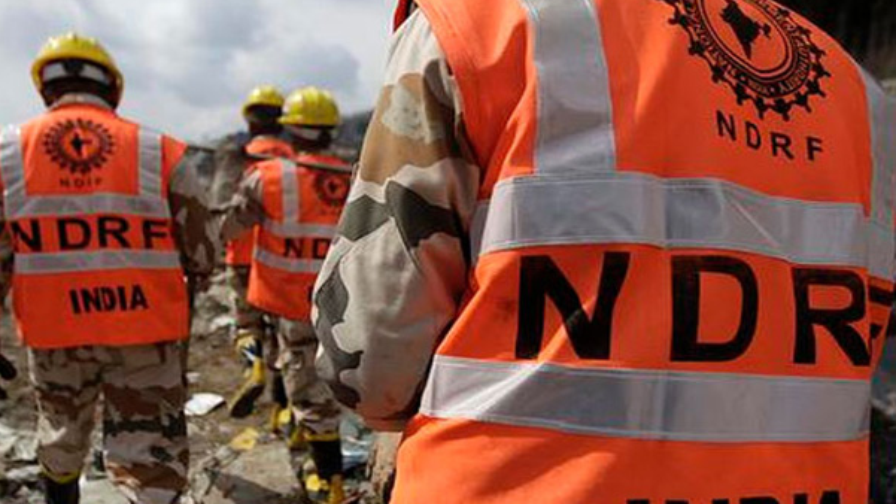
far object the yellow hard hat seen at (76, 52) vs the camouflage uniform sleeve seen at (400, 239): The yellow hard hat
breadth of the yellow hard hat seen at (76, 52): 0.19 m
breadth of the camouflage uniform sleeve seen at (400, 239): 0.15 m
the reflective silver stripe on vest seen at (649, 401) z-depth: 1.14 m
the work boot seen at (251, 376) end-to-end length: 0.31 m
